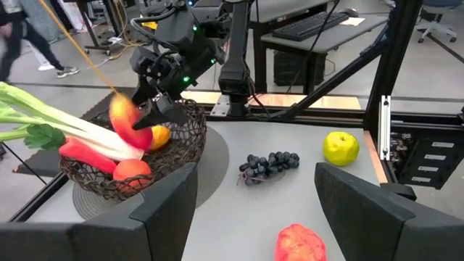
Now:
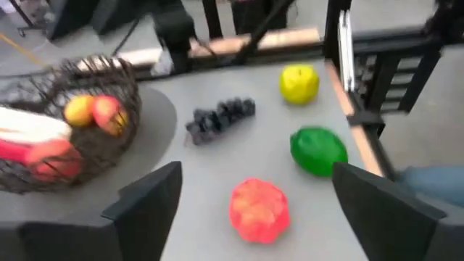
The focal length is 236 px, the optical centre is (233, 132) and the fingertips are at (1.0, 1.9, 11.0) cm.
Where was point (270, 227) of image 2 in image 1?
out of view
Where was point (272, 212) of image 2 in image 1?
[313, 255]
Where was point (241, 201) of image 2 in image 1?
[287, 242]
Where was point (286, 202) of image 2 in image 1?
[324, 250]
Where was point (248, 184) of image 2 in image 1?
[293, 228]
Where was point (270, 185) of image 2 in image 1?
[312, 232]
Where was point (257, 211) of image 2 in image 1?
[301, 252]
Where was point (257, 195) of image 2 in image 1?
[301, 239]
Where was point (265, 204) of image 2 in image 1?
[308, 247]
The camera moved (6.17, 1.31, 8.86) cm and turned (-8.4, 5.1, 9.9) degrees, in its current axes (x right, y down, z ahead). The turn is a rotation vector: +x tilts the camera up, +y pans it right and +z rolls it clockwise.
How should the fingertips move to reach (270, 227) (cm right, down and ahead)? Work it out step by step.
Match in image 1: out of view, so can't triangulate
Depth ≈ 26.0 cm
Right of the camera = (x − centre x) × depth ÷ focal length = (270 − 233) × 26.0 ÷ 236 = 4.1 cm
Down from the camera = (y − centre y) × depth ÷ focal length = (227 − 132) × 26.0 ÷ 236 = 10.5 cm
Offset = (right, down, depth) − fingertips = (4.1, 10.5, 26.0) − (1.0, 1.9, 11.0) = (3.1, 8.6, 15.0) cm
If I closed now, would that point be between the fingertips? no
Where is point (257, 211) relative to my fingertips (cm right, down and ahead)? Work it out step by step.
Match in image 1: (301, 252)
Lens distortion: small
Without the rotation = (301, 252) rotated by (8.4, -5.1, -9.9) degrees = (291, 199)
Parallax in x = 291 − 257 = 34 px
Pixels from centre = 291 − 233 = 58 px
Depth = (focal length × move right − pixels from centre × move ahead) ÷ parallax = (236 × 6.17 − 58 × 8.86) ÷ 34 = (1456.12 − 513.88) ÷ 34 = 942.24 ÷ 34 = 27.7 cm
Right of the camera = (x − centre x) × depth ÷ focal length = (257 − 233) × 27.7 ÷ 236 = 2.8 cm
Down from the camera = (y − centre y) × depth ÷ focal length = (211 − 132) × 27.7 ÷ 236 = 9.3 cm
Offset = (right, down, depth) − fingertips = (2.8, 9.3, 27.7) − (1.0, 1.9, 11.0) = (1.8, 7.4, 16.7) cm
If I closed now, would that point be between the fingertips? no
